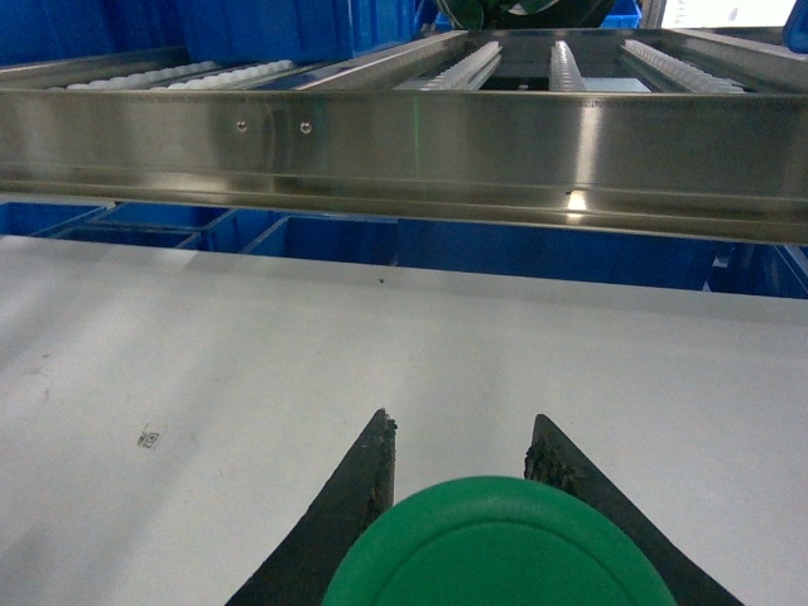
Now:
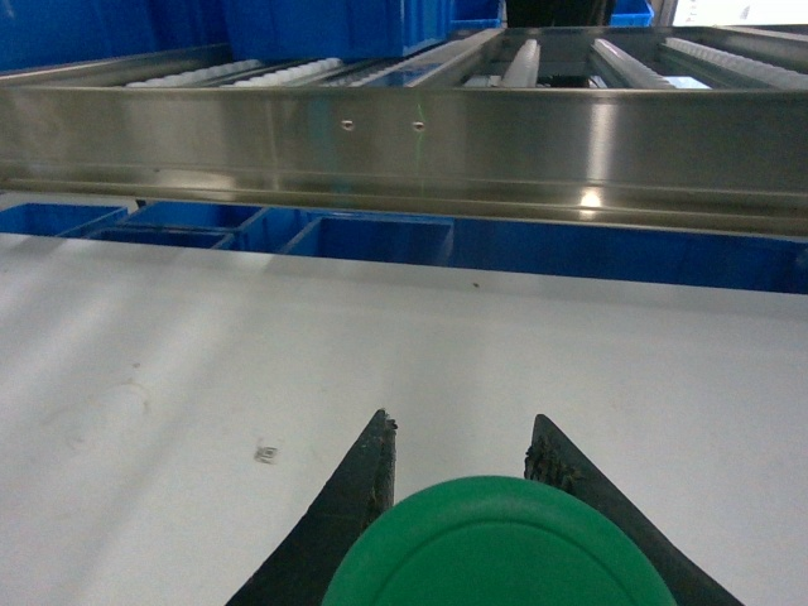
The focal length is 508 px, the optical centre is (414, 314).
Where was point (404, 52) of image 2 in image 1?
[354, 55]
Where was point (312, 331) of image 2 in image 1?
[220, 327]
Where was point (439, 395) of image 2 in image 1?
[327, 390]
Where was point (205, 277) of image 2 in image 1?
[129, 275]
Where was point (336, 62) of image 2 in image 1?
[288, 64]
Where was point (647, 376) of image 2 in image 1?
[531, 372]
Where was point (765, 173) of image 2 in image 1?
[640, 173]
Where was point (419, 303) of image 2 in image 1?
[328, 301]
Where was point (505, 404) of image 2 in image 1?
[388, 399]
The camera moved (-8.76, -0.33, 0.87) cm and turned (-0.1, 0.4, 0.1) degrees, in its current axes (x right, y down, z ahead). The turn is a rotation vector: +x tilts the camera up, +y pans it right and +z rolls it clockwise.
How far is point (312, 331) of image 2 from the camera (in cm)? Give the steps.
Same point in image 1: (220, 327)
Lens distortion: small
Corrected for the turn = (220, 327) rotated by (0.1, -0.4, -0.1) degrees = (216, 326)
Disparity in x = 216 − 312 = -96 px
Pixels from centre = 216 − 414 = -198 px
Depth = (focal length × move right − pixels from centre × move ahead) ÷ disparity = (508 × (-8.76) − (-198) × 0.87) ÷ (-96) = (-4450.08 − (-172.26)) ÷ (-96) = -4277.82 ÷ (-96) = 44.6 cm
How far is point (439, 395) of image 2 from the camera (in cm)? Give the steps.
Same point in image 1: (327, 390)
Lens distortion: small
Corrected for the turn = (327, 390) rotated by (0.1, -0.4, -0.1) degrees = (324, 389)
Disparity in x = 324 − 439 = -115 px
Pixels from centre = 324 − 414 = -90 px
Depth = (focal length × move right − pixels from centre × move ahead) ÷ disparity = (508 × (-8.76) − (-90) × 0.87) ÷ (-115) = (-4450.08 − (-78.3)) ÷ (-115) = -4371.78 ÷ (-115) = 38.0 cm
